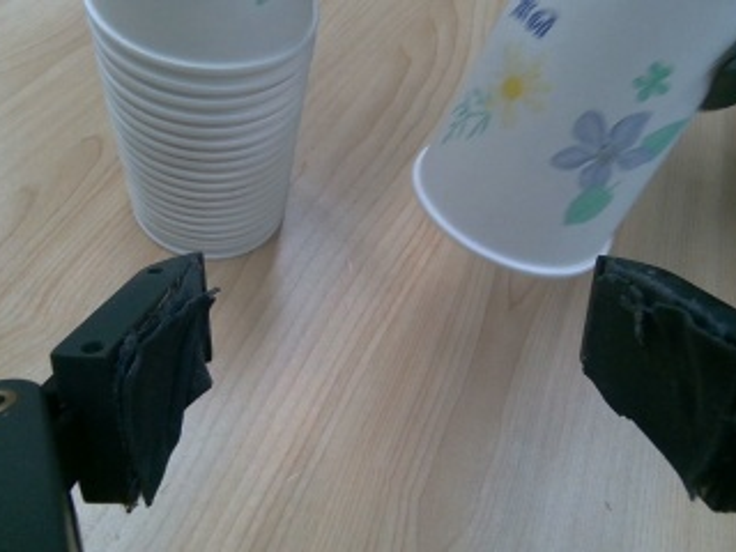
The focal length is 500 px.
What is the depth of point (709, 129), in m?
0.368
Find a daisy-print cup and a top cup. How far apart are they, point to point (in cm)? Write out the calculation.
Daisy-print cup: at (576, 104), depth ~ 12.2 cm
Top cup: at (182, 35), depth ~ 13.6 cm
Offset across the image ~ 10.4 cm
Depth offset = 13.6 - 12.2 = 1.4 cm
Distance = sqrt(offset across the image**2 + depth offset**2) = sqrt(10.4**2 + 1.4**2) = 10.5 cm
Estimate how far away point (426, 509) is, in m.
0.189
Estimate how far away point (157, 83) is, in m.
0.148
